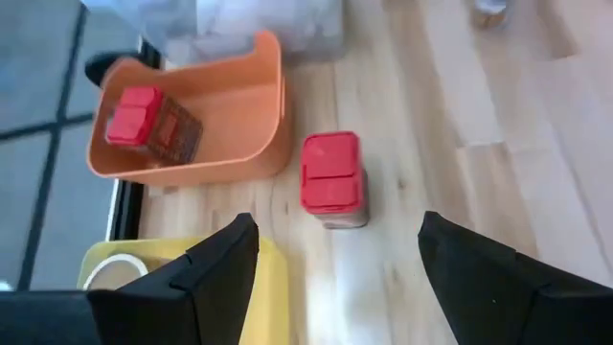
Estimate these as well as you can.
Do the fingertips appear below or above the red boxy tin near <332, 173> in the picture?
The fingertips appear below the red boxy tin near <332, 173> in the picture.
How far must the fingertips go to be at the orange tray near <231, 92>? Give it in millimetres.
The orange tray near <231, 92> lies roughly 320mm from the fingertips.
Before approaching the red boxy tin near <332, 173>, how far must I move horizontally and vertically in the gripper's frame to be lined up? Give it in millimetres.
In the gripper's frame, pointing the fingers straight at the red boxy tin near <332, 173> calls for a shift of 7mm to the right and 24mm down.
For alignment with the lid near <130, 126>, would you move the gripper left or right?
To reach the lid near <130, 126>, the hand has to go left.
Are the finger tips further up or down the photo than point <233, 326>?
In the photo, the finger tips appear further up.
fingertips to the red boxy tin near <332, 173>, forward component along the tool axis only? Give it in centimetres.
The red boxy tin near <332, 173> lies ahead of the gripper tips, along the gripper axis, by 12.7cm.
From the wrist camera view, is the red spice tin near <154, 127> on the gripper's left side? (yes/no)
Yes.
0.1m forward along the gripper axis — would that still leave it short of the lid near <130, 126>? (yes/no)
Yes.
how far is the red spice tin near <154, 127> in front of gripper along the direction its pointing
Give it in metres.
The remaining forward travel before the fingers are even with the red spice tin near <154, 127> is 0.209m.
